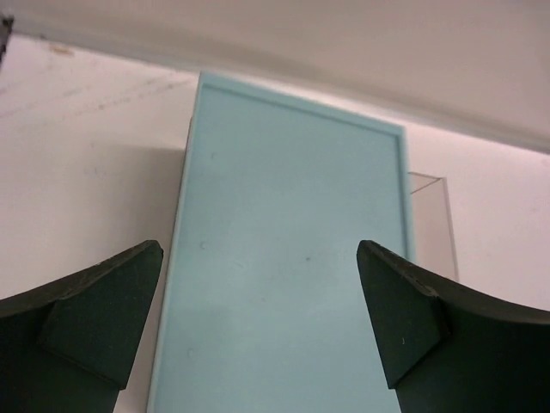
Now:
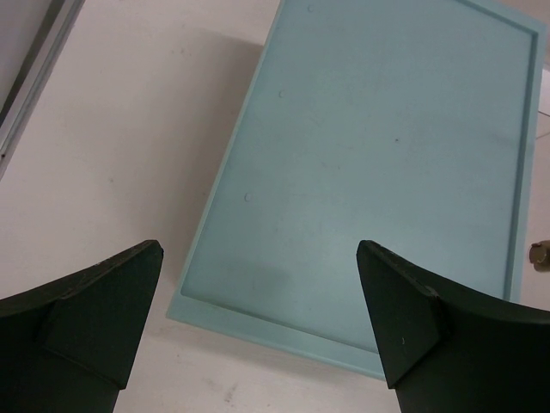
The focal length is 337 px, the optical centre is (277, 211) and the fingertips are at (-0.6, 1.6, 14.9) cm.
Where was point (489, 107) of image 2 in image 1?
[374, 208]
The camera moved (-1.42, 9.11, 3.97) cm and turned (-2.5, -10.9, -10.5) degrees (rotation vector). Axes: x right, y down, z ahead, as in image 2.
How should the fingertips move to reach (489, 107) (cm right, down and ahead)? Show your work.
In image 1: (374, 208)
Lens distortion: small
With the camera's turn undone = (374, 208) rotated by (2.5, 10.9, 10.5) degrees = (448, 218)
Shift in y = 218 - 107 = 111 px
Pixels from centre = 218 - 211 = 7 px
Depth = (focal length · move down - pixels from centre · move ahead) / shift = (337 · 9.11 - 7 · 3.97) / 111 = (3070.07 - 27.79) / 111 = 3042.28 / 111 = 27.4 cm
Right of the camera ≈ 17.5 cm
Down from the camera ≈ -8.6 cm
Offset = (right, down, depth) - fingertips = (17.5, -8.6, 27.4) - (-0.6, 1.6, 14.9) = (18.1, -10.2, 12.5) cm
Is that point where the fingertips would close? no
